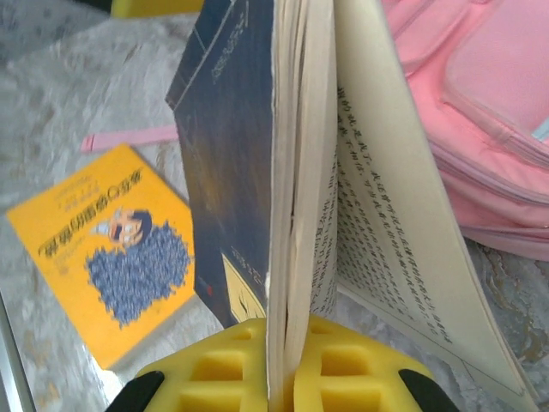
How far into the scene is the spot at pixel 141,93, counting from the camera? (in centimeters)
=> Looking through the camera, the spot at pixel 141,93 is about 46.0 cm away.
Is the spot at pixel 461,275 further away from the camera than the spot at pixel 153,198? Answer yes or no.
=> no
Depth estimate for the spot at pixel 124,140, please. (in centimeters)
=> The depth of the spot at pixel 124,140 is 41.5 cm.
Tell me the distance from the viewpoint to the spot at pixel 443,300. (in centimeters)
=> Along the camera's viewing axis, the spot at pixel 443,300 is 8.2 cm out.
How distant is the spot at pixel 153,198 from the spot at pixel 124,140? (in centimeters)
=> In the real scene, the spot at pixel 124,140 and the spot at pixel 153,198 are separated by 11.4 cm, point to point.
